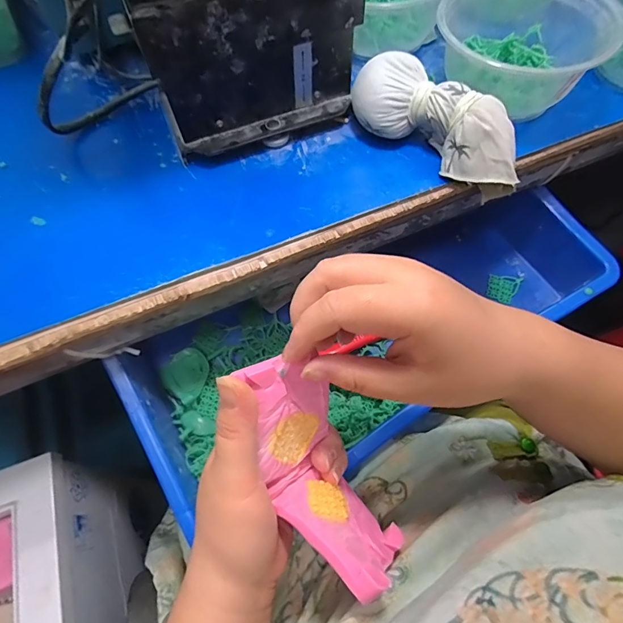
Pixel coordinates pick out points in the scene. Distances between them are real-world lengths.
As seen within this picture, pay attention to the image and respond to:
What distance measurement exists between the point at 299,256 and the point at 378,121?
0.125 metres

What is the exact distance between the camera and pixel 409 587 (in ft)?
0.710

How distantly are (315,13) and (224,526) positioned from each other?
12.72 inches

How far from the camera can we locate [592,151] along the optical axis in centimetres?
36.5

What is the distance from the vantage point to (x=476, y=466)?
315 mm

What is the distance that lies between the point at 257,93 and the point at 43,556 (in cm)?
42.8

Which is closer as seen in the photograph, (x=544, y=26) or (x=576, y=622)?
(x=576, y=622)

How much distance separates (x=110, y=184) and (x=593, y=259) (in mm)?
432

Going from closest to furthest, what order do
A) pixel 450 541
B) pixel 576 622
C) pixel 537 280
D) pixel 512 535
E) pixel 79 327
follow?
pixel 576 622 < pixel 512 535 < pixel 450 541 < pixel 79 327 < pixel 537 280

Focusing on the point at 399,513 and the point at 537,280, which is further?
the point at 537,280

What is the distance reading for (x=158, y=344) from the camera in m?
0.407

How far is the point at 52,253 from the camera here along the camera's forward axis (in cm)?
30.4

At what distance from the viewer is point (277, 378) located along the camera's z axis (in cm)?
21.1

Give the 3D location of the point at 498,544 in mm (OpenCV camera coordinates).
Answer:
(87, 109, 186)

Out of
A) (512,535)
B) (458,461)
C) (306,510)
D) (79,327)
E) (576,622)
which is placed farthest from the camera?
(458,461)

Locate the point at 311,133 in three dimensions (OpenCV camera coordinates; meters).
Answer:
(0.000, -0.155, 0.350)

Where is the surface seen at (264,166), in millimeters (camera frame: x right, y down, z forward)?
(-40, -121, 335)

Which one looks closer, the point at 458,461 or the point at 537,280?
the point at 458,461

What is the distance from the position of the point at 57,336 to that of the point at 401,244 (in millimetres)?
352

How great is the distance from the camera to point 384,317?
0.573ft

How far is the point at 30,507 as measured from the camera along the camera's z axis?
36.5 centimetres

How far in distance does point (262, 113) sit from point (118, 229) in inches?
5.93

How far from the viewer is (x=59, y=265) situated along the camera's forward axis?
30.0 cm
